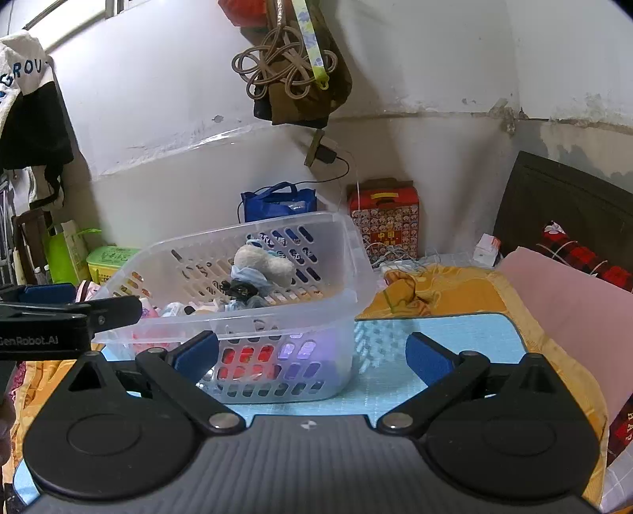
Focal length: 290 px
1. Could you figure out which of the orange patterned bedspread seen at (455, 285) and the spot at pixel (97, 316) is farther away?
The orange patterned bedspread seen at (455, 285), I'd say.
2. The spot at pixel (449, 255) — depth?
Estimated at 118.3 cm.
3. what is distance of the spot at pixel (321, 62) to the camera
Looks like 60.8 cm.
4. whats closer to the camera the light-blue mat seen at (455, 340) or the pink folded cloth seen at (566, 293)
The light-blue mat is closest.
5. Camera-to-spot at pixel (552, 263) range?
Around 62.4 cm.
